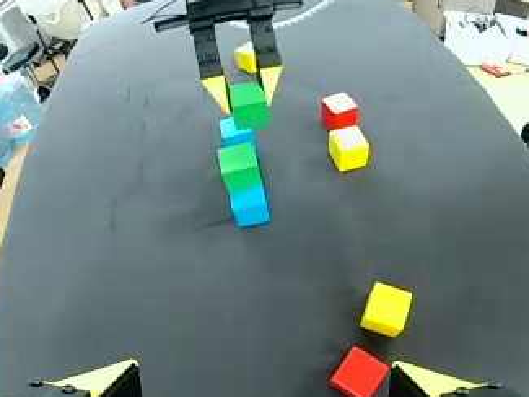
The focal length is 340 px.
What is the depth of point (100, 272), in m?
0.32
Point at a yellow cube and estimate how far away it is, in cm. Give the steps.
Position in the image: (386, 311)
Endpoints: (379, 333), (395, 286)
Size in pixels = √((395 - 379)² + (333 - 286)²) = 50 px
Real size ≈ 3.7 cm
Depth = focal length · real size / size in pixels = 340 · 3.7 / 50 = 25.2 cm
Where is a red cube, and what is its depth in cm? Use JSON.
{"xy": [357, 376], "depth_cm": 22.0}
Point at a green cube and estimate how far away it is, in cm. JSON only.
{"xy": [244, 95], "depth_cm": 28.3}
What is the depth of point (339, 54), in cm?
43.4
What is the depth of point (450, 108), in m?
0.36
